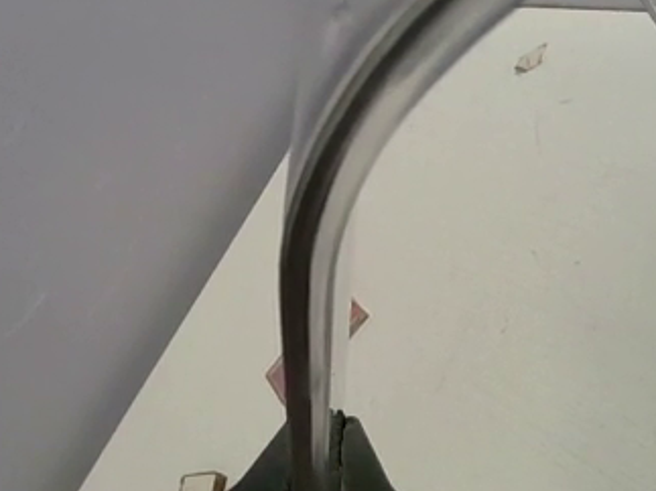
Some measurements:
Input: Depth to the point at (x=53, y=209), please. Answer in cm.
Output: 80.8 centimetres
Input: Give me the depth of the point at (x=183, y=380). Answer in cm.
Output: 80.9 centimetres
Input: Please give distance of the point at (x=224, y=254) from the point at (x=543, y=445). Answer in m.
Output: 0.480 metres
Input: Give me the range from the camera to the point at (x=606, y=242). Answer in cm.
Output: 52.1 centimetres
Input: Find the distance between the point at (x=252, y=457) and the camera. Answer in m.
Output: 0.667 metres
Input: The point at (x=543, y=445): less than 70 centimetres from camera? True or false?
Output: True
